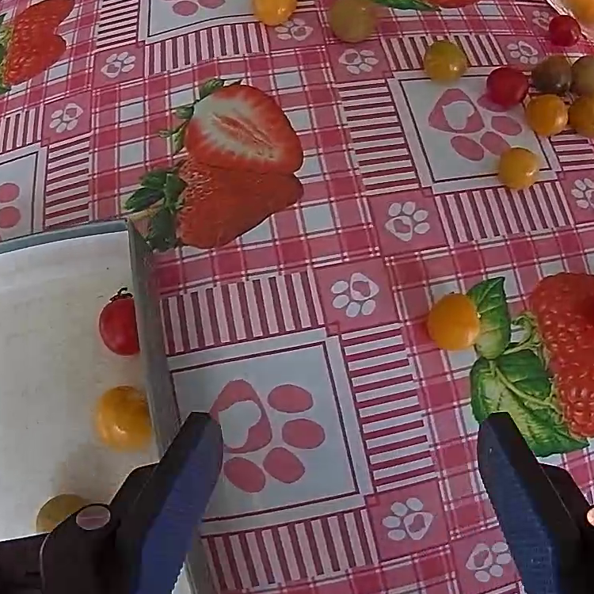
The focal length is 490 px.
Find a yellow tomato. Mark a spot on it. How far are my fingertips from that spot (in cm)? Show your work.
Where the fingertips would meet: pixel (348, 420), depth ~ 13.1 cm
Yellow tomato: pixel (452, 322), depth ~ 18.1 cm
Ahead = object depth - fingertip depth = 18.1 - 13.1 = 5.0 cm
Right of the fingertips ~ 3.9 cm
Down from the fingertips ~ -2.4 cm
Straight-line distance = sqrt(ahead**2 + right**2 + down**2) = sqrt(5.0**2 + 3.9**2 + (-2.4)**2) = 6.8 cm
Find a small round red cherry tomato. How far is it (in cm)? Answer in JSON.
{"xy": [509, 83], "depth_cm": 21.6}
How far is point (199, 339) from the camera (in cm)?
18.7
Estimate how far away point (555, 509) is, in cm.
7.5
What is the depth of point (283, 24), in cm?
23.2
